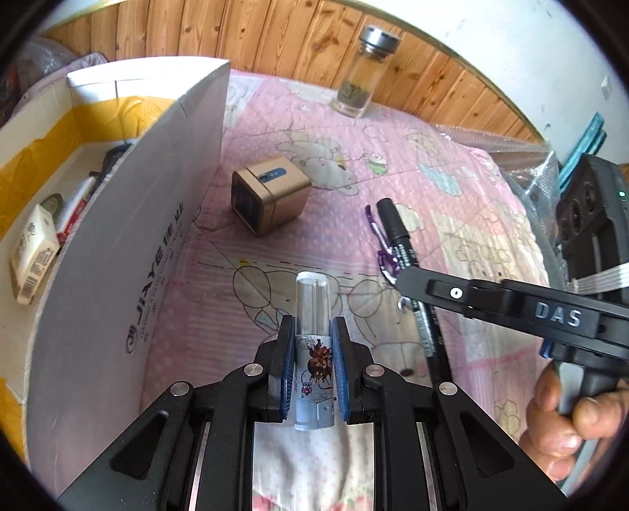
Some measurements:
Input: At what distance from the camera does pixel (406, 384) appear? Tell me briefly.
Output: Depth: 2.7 inches.
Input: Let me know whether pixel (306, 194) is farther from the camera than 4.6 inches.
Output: Yes
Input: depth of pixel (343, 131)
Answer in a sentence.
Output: The camera is 13.7 inches from pixel (343, 131).
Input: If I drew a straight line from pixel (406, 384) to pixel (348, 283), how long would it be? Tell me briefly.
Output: About 5.8 inches.
